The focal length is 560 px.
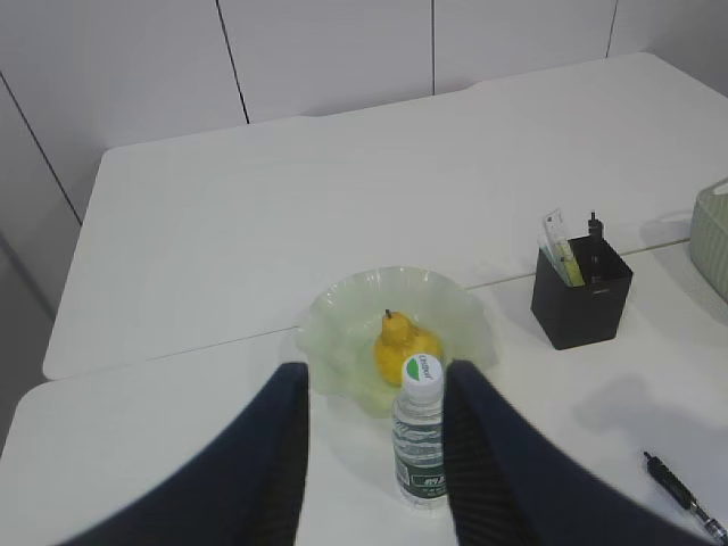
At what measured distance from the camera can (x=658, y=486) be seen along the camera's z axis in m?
0.521

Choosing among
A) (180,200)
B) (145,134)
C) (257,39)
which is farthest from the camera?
(145,134)

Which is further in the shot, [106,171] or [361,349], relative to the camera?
[106,171]

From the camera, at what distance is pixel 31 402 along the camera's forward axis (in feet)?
2.191

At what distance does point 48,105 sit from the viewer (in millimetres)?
1064

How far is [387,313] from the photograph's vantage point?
0.599 meters

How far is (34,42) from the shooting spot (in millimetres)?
990

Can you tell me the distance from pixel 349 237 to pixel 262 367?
0.262 metres

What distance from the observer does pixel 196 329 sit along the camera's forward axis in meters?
0.734

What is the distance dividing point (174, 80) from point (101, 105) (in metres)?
0.148

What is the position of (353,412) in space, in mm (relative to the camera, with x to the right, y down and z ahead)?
(-13, 172, 612)

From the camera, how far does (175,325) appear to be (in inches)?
29.20

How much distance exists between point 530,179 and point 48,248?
41.12 inches

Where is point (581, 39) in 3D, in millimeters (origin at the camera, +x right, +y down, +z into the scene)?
(460, -457, 1197)

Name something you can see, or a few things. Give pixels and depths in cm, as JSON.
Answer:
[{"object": "bottle", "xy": [420, 437], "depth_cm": 45.2}]

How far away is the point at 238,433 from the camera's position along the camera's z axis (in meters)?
0.088

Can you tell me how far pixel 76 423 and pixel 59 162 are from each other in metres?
0.694

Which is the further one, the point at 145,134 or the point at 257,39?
the point at 145,134
